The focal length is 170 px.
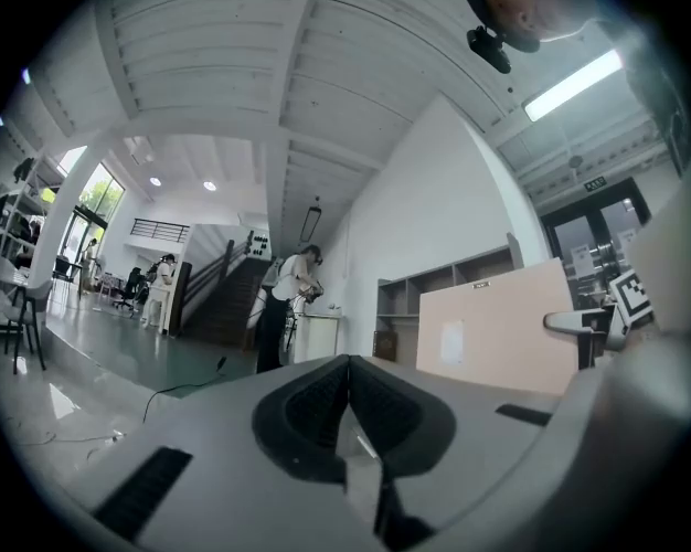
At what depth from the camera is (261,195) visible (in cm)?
540.7

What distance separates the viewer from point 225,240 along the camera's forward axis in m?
3.996

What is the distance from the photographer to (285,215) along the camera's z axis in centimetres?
305.9

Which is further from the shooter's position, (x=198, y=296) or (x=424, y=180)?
(x=198, y=296)

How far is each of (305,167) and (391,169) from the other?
1129mm

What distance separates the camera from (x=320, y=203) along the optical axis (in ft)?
8.751

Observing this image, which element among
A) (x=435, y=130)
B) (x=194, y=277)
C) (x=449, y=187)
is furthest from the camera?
(x=194, y=277)

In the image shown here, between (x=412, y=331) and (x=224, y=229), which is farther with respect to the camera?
(x=224, y=229)

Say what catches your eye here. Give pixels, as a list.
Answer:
- board (498,326)

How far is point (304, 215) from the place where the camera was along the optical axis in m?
3.025

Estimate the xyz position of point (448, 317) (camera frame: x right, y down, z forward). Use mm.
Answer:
(246, 99, 357)

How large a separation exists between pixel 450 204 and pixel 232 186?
6.754 m

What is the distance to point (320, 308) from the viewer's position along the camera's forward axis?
3205 millimetres

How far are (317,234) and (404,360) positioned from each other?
3.220 m

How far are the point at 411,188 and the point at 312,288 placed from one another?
1367 mm

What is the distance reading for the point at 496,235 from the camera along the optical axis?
586 mm

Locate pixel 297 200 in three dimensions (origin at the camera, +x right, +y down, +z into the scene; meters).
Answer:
(-0.800, -1.267, 2.594)

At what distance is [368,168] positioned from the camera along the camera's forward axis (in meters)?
1.907
